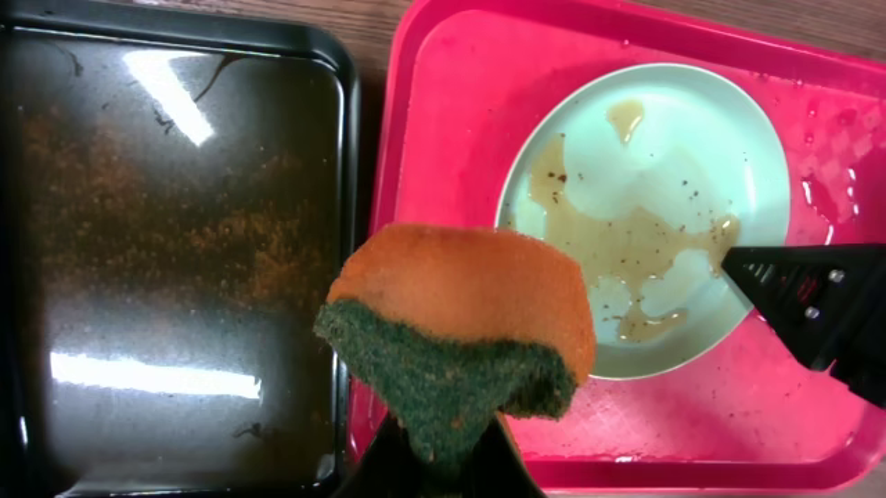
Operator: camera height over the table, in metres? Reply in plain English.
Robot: The camera is 0.250 meters above the table.
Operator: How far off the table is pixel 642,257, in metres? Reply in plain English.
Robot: Relative to the table, the height of pixel 642,257 is 0.000 meters.
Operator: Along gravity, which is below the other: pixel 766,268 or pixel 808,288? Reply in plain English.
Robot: The one that's lower is pixel 766,268.
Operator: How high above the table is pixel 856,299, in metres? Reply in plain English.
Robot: Relative to the table, the height of pixel 856,299 is 0.084 meters.
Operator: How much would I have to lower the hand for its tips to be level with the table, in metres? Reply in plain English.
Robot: The tool tip's height over the table is 0.165 meters.
